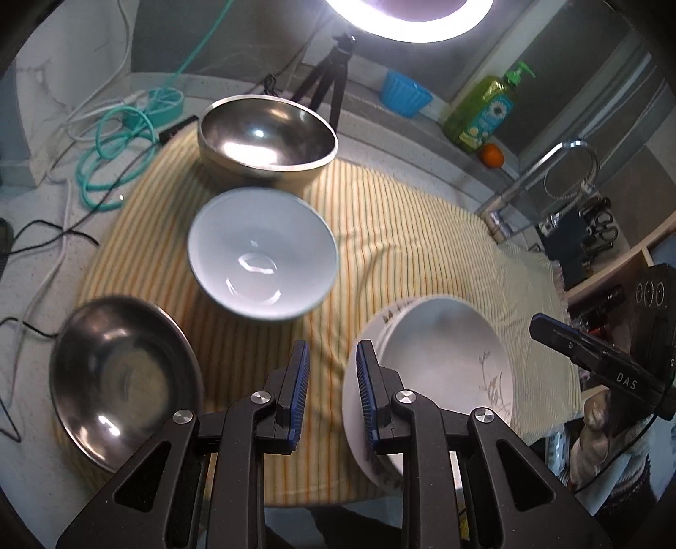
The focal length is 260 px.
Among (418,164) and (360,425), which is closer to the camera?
(360,425)

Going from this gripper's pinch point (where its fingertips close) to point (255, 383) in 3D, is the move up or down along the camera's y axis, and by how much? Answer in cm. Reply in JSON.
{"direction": "down", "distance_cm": 4.5}

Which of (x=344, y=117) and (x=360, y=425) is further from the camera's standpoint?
(x=344, y=117)

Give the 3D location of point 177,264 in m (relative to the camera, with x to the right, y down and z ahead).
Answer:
(-0.137, -0.014, 0.198)

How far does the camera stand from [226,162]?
0.608 ft

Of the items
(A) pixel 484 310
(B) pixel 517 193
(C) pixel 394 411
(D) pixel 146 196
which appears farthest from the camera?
(B) pixel 517 193

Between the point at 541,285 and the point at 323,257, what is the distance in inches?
22.71

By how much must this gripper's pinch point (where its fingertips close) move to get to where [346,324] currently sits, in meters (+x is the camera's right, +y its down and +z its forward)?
(0.012, 0.005, 0.105)

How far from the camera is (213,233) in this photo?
0.18 m

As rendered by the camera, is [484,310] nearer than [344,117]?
Yes

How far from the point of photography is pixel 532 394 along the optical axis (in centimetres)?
31.7

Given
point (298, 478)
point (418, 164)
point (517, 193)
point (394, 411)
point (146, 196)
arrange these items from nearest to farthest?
point (394, 411) → point (298, 478) → point (146, 196) → point (517, 193) → point (418, 164)

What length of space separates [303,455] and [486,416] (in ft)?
0.53

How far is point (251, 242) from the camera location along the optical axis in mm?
212

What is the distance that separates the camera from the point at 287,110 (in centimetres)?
25.8

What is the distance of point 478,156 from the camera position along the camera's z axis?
545 mm

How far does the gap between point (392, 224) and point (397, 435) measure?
0.30m

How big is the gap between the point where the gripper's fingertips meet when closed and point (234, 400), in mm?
103

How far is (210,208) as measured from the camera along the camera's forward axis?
0.17 metres

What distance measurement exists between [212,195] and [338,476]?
29.4 cm

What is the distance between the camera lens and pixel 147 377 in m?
0.14

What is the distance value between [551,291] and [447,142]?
45.6 cm

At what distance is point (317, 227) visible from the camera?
209 millimetres

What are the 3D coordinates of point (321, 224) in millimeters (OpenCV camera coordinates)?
(-10, -46, 208)

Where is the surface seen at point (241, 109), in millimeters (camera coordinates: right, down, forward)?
(-104, -192, 233)

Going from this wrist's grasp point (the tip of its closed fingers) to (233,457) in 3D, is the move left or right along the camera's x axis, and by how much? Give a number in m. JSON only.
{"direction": "left", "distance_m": 0.026}

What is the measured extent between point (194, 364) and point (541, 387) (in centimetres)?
53.4
